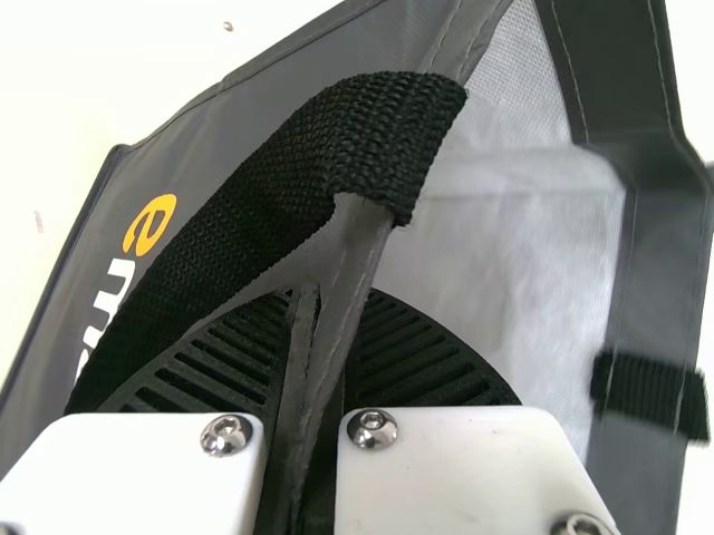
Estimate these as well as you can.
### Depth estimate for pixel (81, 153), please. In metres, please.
0.450

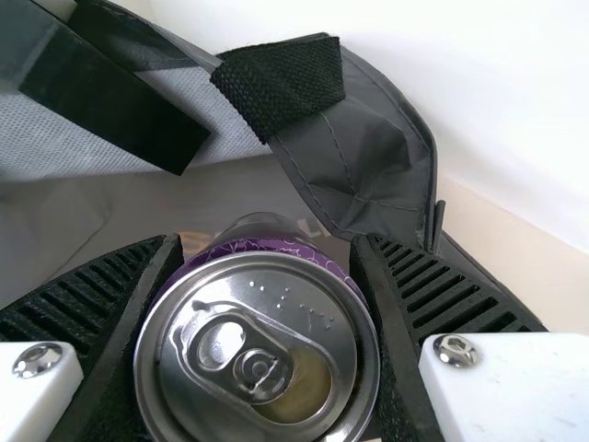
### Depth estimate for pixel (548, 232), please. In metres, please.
0.392

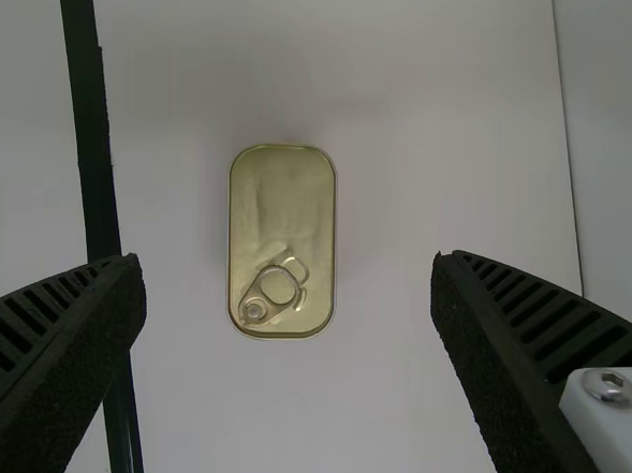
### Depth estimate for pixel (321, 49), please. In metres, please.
0.270

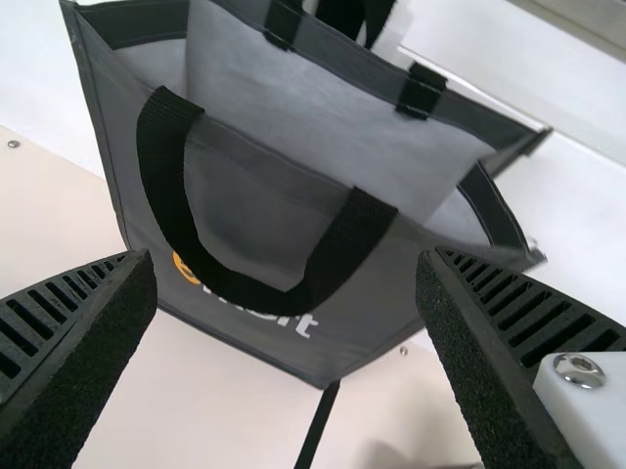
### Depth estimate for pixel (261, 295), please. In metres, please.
0.278

